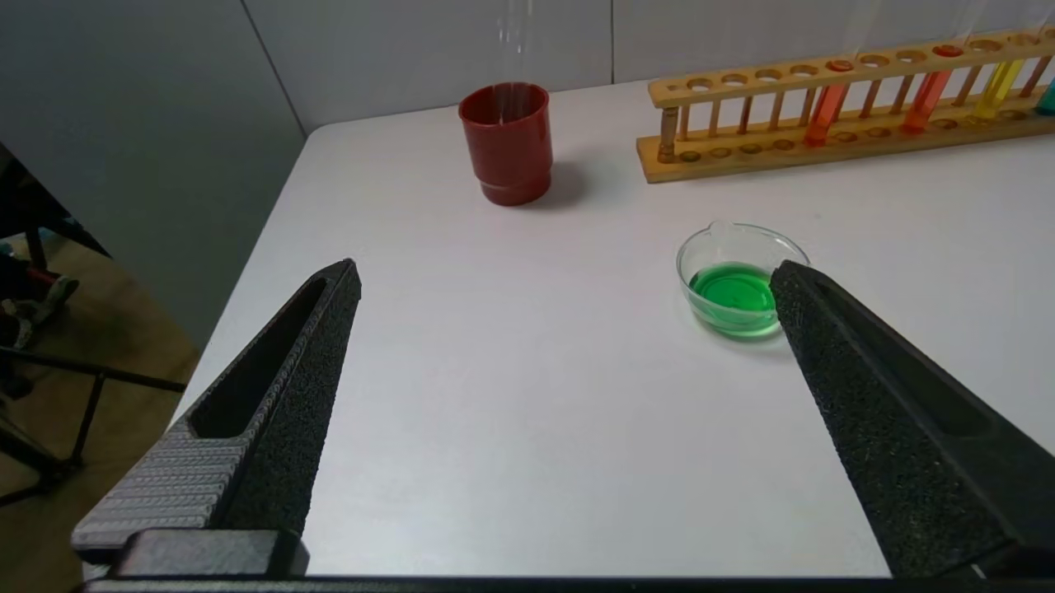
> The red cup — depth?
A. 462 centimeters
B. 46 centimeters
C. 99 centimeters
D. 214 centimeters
B
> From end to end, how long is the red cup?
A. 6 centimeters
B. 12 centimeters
B
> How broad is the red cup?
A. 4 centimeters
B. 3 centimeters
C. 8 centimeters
C
